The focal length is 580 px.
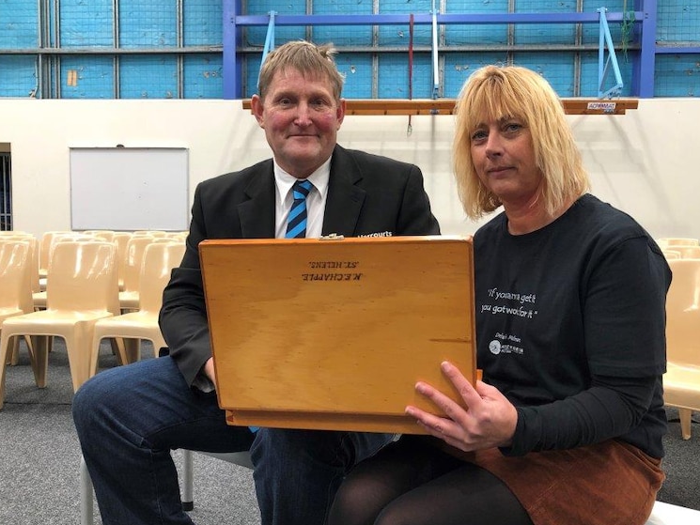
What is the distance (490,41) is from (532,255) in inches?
301

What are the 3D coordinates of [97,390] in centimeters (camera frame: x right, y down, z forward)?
(-53, 27, 123)

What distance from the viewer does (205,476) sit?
7.22 ft

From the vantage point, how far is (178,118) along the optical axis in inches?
298

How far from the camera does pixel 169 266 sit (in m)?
3.16

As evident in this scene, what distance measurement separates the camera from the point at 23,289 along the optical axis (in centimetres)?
339

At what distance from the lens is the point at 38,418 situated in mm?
2820

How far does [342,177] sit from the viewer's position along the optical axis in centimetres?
138

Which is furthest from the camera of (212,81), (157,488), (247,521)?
(212,81)

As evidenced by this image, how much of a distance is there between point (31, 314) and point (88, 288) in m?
0.31

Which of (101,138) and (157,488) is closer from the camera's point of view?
(157,488)

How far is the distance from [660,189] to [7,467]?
7109 mm

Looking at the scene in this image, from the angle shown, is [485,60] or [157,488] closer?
[157,488]

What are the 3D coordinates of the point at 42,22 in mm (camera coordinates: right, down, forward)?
(-4435, -3474, 8496)

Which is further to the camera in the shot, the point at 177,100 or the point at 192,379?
the point at 177,100

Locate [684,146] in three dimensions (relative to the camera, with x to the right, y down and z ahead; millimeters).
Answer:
(4006, -1384, 6945)

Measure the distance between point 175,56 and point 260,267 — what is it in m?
8.44

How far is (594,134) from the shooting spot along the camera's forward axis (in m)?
6.93

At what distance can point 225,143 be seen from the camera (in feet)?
24.6

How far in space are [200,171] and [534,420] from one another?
721cm

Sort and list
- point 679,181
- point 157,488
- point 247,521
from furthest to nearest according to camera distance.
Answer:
point 679,181 → point 247,521 → point 157,488

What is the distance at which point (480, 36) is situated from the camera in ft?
26.0

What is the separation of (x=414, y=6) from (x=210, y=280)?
8015 millimetres
